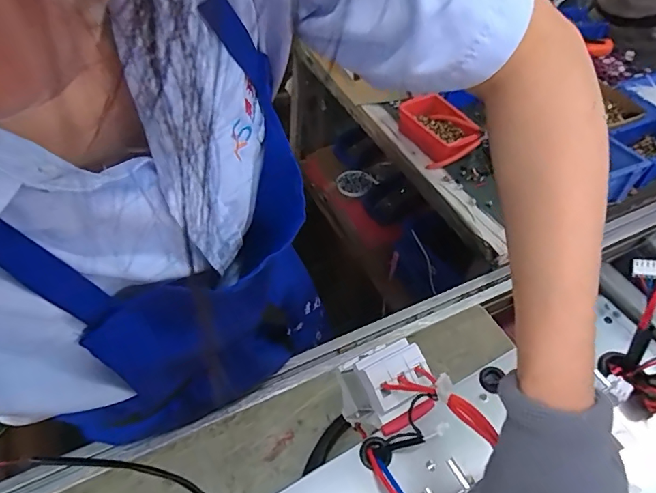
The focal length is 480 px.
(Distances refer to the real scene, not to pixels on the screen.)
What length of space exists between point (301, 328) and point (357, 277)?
51.4 cm

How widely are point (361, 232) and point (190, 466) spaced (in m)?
0.84

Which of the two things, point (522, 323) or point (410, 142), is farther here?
point (410, 142)

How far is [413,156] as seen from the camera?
902 millimetres

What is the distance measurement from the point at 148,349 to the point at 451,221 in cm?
63.4

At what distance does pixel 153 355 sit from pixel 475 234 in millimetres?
602

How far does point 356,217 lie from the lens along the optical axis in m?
1.30

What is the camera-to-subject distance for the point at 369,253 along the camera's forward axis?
126.6 centimetres

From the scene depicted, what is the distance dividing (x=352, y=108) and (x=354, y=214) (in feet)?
1.17

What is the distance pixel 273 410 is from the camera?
603 millimetres

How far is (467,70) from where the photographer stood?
28.8cm

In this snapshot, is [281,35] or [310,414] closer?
[281,35]

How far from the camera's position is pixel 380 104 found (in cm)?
101.2

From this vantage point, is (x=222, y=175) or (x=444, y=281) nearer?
(x=222, y=175)

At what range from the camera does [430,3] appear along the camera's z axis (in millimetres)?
271

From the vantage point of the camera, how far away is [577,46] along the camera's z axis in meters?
0.29

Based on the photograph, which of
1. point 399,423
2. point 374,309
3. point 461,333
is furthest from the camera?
point 374,309

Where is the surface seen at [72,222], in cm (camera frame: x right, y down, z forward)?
(-11.5, -1.1, 21.4)

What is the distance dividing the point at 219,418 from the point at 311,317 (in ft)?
0.75

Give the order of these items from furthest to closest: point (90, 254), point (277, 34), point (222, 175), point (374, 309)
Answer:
point (374, 309) → point (277, 34) → point (222, 175) → point (90, 254)

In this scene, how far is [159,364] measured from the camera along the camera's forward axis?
321mm

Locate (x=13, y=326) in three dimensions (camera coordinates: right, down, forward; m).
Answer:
(-0.140, 0.036, 0.213)

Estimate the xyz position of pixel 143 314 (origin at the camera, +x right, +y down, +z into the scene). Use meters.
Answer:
(-0.107, 0.039, 0.276)
